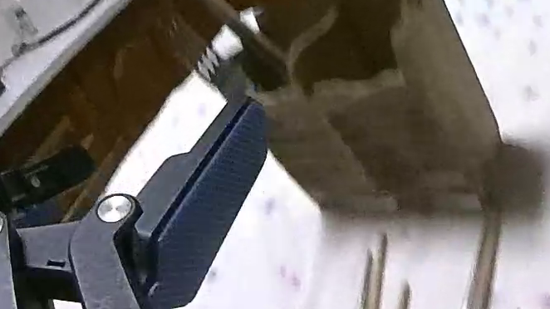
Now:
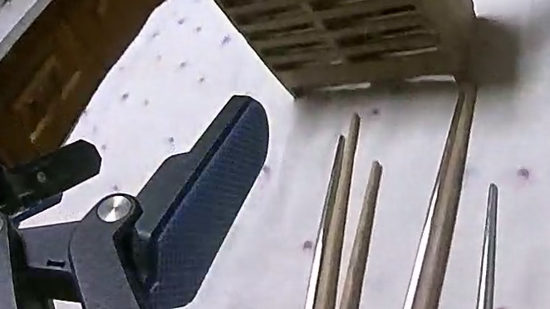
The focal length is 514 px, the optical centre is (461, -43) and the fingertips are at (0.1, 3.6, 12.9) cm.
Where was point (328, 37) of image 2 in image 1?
[356, 163]
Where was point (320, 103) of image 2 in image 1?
[347, 216]
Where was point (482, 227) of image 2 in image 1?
out of view
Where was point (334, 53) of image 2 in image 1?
[362, 175]
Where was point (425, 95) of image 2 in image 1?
[452, 219]
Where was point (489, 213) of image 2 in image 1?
out of view
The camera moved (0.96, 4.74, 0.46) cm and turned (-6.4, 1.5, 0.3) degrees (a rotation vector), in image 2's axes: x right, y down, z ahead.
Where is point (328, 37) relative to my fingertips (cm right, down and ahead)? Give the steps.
Match in image 1: (356, 163)
Lens distortion: too large to triangulate
Depth ~ 30.9 cm
Right of the camera ~ -8.3 cm
Down from the camera ~ 5.0 cm
Offset = (right, down, depth) - fingertips = (-8.3, 5.0, 30.9) - (0.1, 3.6, 12.9) = (-8.4, 1.4, 18.0) cm
Between the fingers? no
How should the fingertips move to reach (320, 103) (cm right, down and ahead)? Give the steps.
Match in image 1: (347, 216)
Lens distortion: too large to triangulate
Depth ~ 33.9 cm
Right of the camera ~ -9.9 cm
Down from the camera ~ 10.2 cm
Offset = (right, down, depth) - fingertips = (-9.9, 10.2, 33.9) - (0.1, 3.6, 12.9) = (-10.0, 6.6, 21.0) cm
Between the fingers? no
